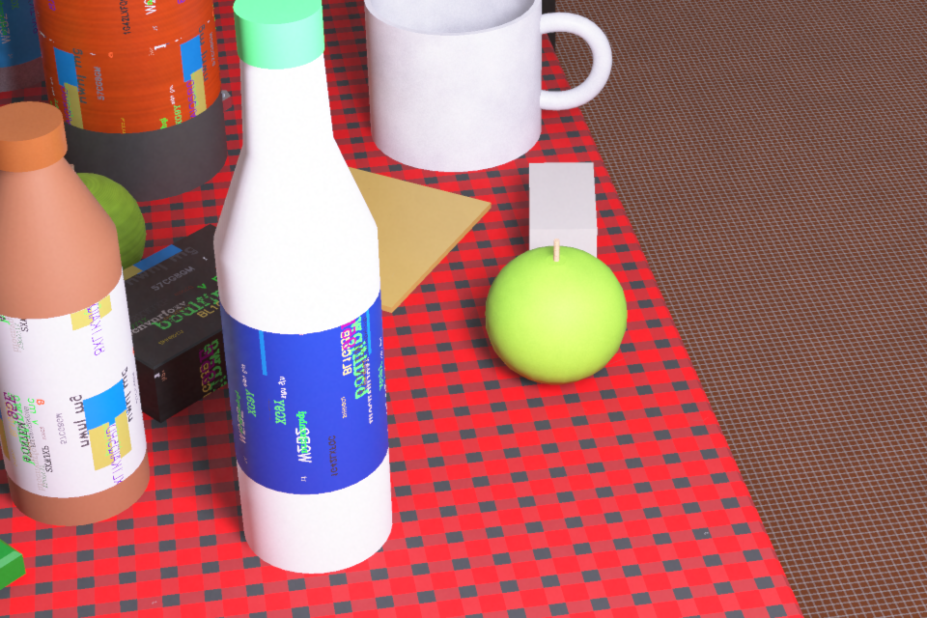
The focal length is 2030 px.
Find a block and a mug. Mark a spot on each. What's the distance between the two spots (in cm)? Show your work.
Block: pixel (562, 206), depth ≈ 95.6 cm
Mug: pixel (466, 78), depth ≈ 101.9 cm
Gap in the image plane ≈ 8.1 cm
Depth gap = 101.9 - 95.6 = 6.3 cm
Straight-line distance = sqrt(gap in the image plane^2 + depth gap^2) = sqrt(8.1^2 + 6.3^2) = 10.3 cm
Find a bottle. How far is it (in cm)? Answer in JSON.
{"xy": [63, 335], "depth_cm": 77.2}
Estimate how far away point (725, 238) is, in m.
2.58
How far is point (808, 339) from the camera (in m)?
2.39
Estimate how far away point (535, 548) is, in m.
0.81
